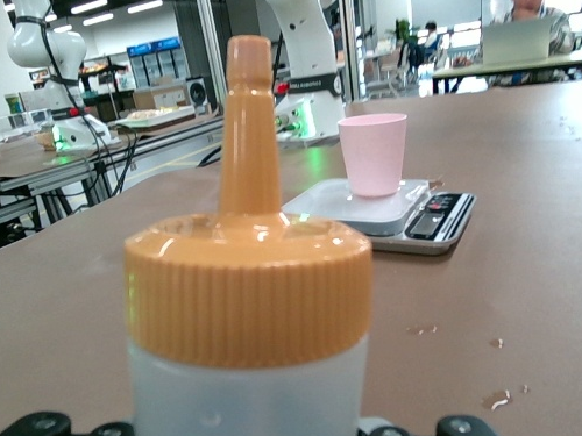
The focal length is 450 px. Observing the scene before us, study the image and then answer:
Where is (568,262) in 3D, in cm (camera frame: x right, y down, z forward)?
(24.1, 3.8, 38.6)

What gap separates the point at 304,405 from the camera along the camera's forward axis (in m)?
0.075

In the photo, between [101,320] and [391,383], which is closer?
[391,383]

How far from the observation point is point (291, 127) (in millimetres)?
1056

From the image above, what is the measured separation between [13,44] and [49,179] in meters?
0.473

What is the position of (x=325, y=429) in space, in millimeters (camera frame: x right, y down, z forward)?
(6, 39, 81)

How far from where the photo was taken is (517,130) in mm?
885

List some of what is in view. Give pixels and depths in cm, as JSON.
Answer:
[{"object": "sauce", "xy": [248, 356], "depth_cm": 6.9}, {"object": "pink cup", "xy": [373, 154], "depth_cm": 48.2}]

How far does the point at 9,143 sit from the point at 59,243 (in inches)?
67.92

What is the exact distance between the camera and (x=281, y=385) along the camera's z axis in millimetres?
72

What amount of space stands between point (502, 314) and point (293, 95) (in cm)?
81.5

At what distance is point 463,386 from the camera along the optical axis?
0.880 ft

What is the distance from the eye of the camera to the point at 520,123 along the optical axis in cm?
95.2

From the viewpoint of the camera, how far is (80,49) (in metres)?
1.586

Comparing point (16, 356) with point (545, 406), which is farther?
point (16, 356)

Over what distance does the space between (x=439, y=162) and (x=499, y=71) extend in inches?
74.71

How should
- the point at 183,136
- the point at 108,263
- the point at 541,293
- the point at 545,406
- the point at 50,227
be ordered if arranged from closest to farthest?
the point at 545,406
the point at 541,293
the point at 108,263
the point at 50,227
the point at 183,136

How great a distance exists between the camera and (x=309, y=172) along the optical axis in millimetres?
812
